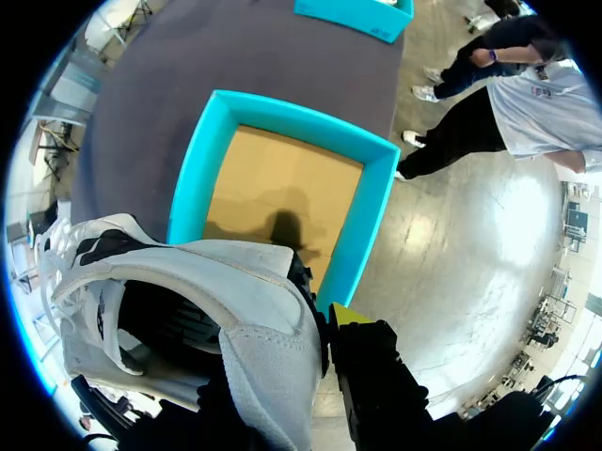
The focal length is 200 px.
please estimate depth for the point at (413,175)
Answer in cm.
about 107.3 centimeters
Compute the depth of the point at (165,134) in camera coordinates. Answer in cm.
about 32.0 centimeters
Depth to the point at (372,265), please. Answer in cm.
about 133.6 centimeters
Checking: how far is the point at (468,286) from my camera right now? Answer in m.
about 1.577 meters
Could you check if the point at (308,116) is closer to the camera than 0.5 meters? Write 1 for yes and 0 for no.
1
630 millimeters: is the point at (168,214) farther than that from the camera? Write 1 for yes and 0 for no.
0
